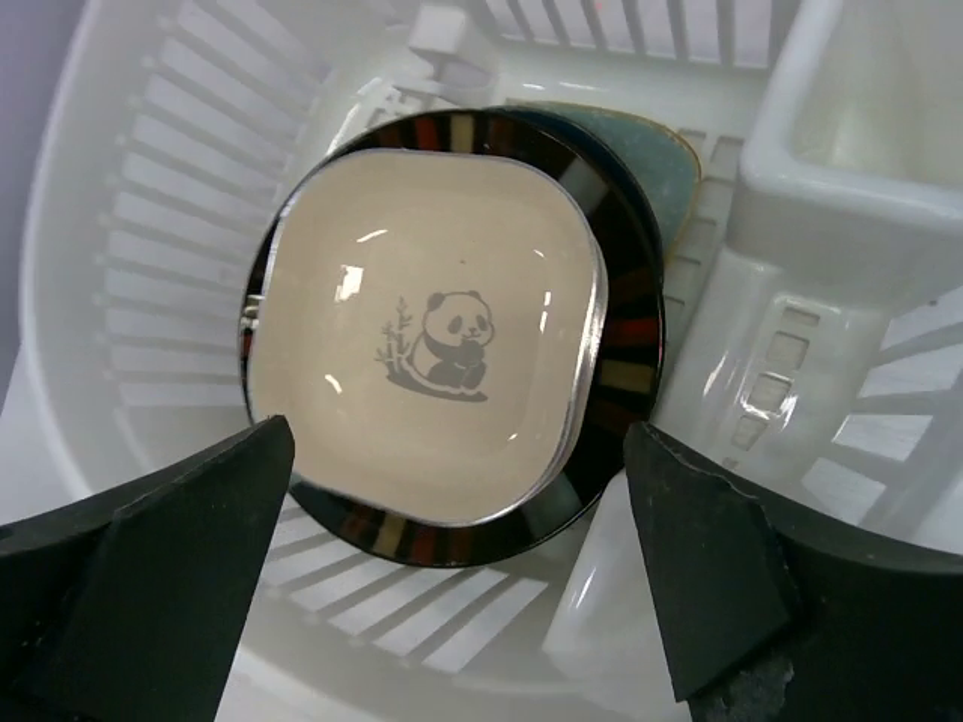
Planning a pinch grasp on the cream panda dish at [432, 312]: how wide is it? about 14.6 cm
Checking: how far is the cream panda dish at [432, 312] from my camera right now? about 26.6 cm
